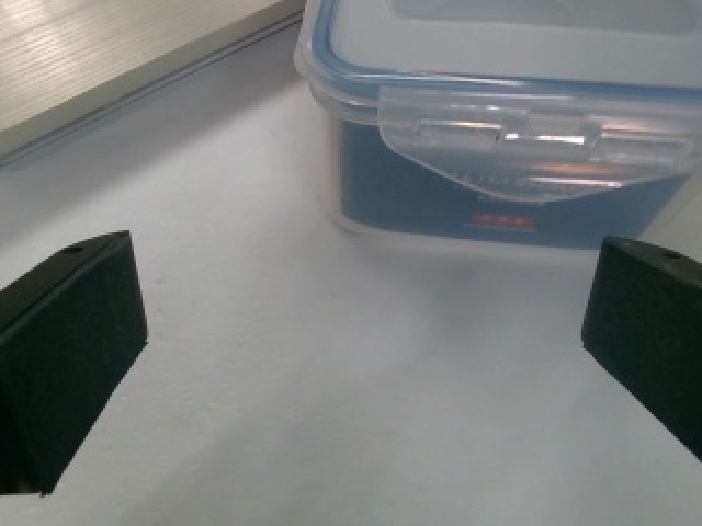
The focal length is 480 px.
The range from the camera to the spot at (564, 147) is 4.6 inches.
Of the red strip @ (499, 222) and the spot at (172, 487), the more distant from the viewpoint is the red strip @ (499, 222).
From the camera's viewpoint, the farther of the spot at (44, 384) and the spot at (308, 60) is the spot at (308, 60).
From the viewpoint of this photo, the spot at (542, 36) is 4.9 inches away.
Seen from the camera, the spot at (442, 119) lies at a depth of 4.6 inches.
